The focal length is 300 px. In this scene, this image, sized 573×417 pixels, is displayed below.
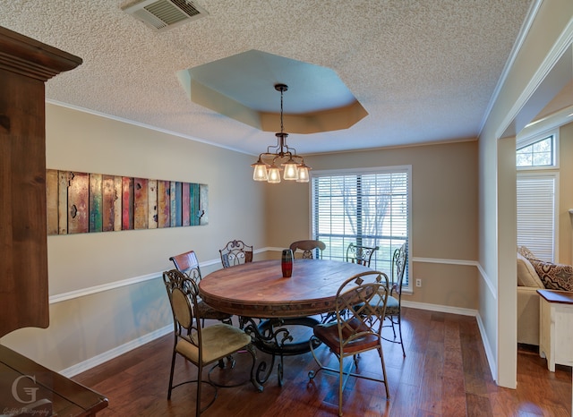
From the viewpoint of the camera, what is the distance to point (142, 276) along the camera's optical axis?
11.0 feet

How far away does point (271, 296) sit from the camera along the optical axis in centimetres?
226

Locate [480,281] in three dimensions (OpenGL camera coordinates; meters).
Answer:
(2.46, -0.93, -3.84)

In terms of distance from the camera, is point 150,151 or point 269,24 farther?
point 150,151

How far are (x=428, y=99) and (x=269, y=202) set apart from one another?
341cm

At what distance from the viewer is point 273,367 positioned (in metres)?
2.80

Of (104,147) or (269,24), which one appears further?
(104,147)

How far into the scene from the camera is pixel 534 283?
9.94 ft

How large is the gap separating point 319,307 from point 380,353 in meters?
0.64

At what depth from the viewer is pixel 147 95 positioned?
250 centimetres

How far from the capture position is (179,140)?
377 centimetres

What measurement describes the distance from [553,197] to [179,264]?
5.84m

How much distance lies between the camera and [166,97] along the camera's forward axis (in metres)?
2.57

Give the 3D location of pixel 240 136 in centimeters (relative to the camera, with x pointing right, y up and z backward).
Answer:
(-59, 93, -390)

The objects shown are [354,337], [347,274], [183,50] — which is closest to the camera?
[183,50]

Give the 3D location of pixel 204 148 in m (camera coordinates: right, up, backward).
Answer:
(-1.12, 0.83, -4.14)

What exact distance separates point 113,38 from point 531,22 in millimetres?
2176

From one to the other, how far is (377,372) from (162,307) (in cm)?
246

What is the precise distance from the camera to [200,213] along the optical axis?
13.3 ft

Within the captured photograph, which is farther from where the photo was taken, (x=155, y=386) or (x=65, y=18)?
(x=155, y=386)

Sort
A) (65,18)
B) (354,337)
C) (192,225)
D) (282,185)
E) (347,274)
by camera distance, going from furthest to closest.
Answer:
(282,185)
(192,225)
(347,274)
(354,337)
(65,18)

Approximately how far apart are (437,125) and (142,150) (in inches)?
130

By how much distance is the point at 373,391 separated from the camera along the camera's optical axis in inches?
96.0
